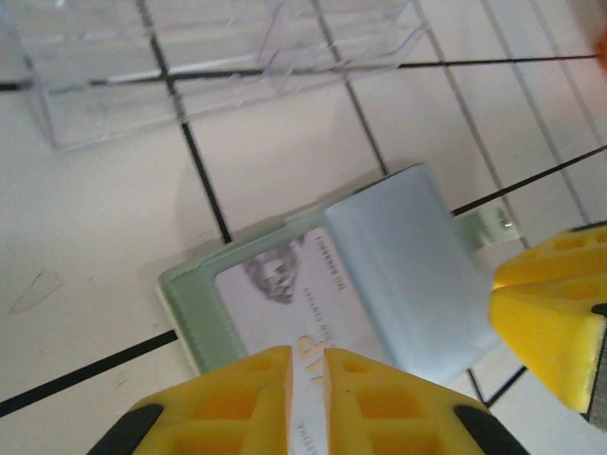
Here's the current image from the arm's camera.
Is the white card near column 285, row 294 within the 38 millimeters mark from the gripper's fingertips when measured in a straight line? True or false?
False

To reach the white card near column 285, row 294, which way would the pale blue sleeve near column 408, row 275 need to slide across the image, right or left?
left

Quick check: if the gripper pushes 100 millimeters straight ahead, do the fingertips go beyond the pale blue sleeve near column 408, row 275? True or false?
True

